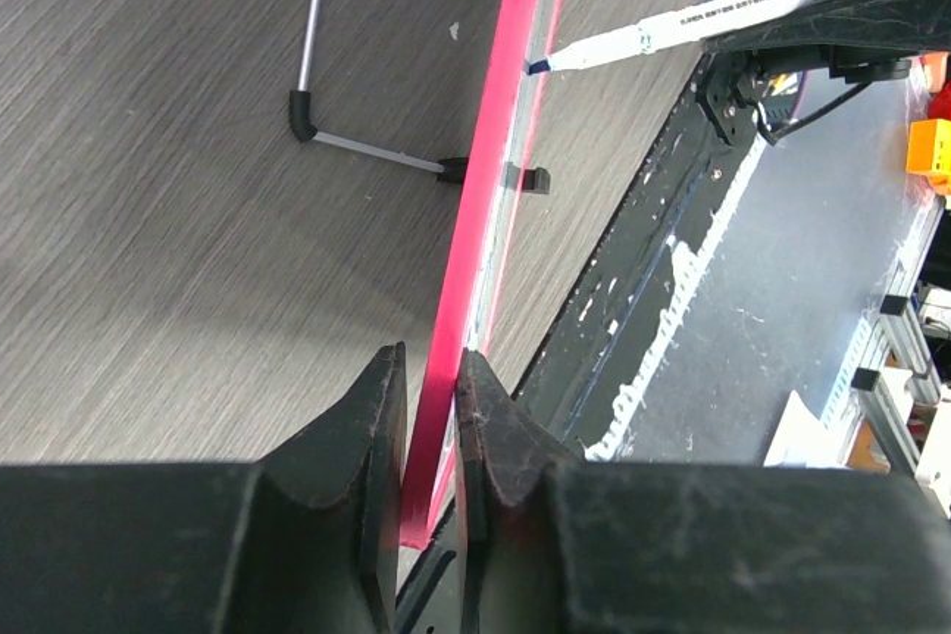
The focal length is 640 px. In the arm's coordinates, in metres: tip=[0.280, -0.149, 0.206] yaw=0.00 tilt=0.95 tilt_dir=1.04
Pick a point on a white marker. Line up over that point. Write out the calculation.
White marker: at (770, 0)
Where the gripper would land: (198, 289)
Gap right in the picture ≈ 0.101 m
Gap up in the picture ≈ 0.094 m
Picture right, in the arm's axes = (cos(yaw), sin(yaw)) = (cos(0.00), sin(0.00)) = (1.000, 0.000)
Picture up, in the arm's axes = (-sin(yaw), cos(yaw)) = (0.000, 1.000)
Move = gap right × picture right + gap up × picture up = 0.101 × (1.000, 0.000) + 0.094 × (0.000, 1.000) = (0.101, 0.094) m
New position = tip + move = (0.280, -0.149) + (0.101, 0.094) = (0.381, -0.055) m
Length of the move = √(0.101² + 0.094²) = 0.138 m
Lined up to begin with (within 0.02 m)? 0.138 ≥ 0.02, so no
